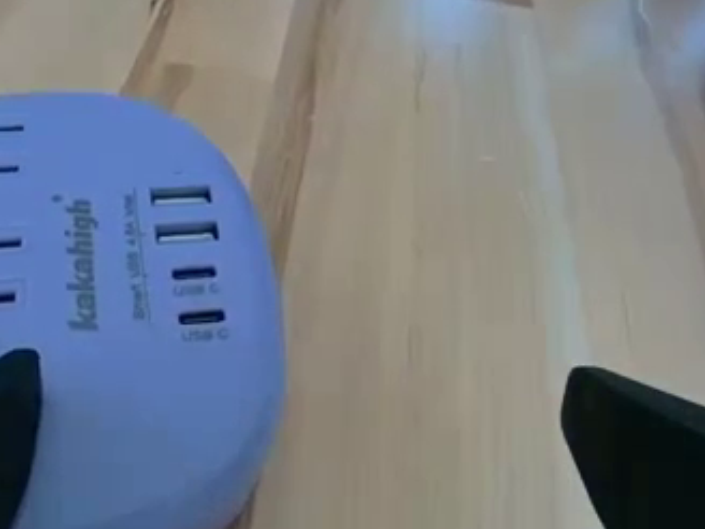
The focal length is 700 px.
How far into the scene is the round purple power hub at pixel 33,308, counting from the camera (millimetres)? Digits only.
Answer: 113
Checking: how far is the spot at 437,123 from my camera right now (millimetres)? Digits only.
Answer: 218
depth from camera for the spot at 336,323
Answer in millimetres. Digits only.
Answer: 163
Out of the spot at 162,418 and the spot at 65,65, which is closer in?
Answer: spot at 162,418
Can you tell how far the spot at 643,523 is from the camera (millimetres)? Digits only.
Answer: 94
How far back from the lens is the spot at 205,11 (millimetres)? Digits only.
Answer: 232
